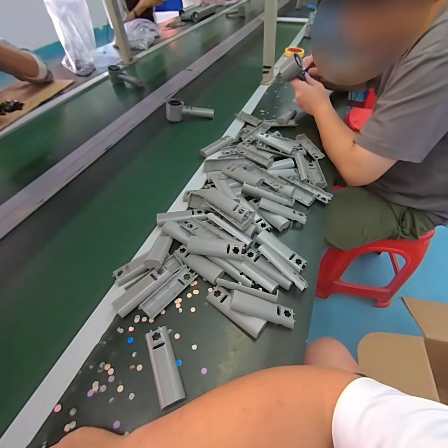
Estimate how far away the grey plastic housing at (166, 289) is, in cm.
41.8
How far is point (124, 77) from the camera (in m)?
1.047
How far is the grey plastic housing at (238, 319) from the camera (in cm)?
39.5
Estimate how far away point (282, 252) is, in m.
0.458
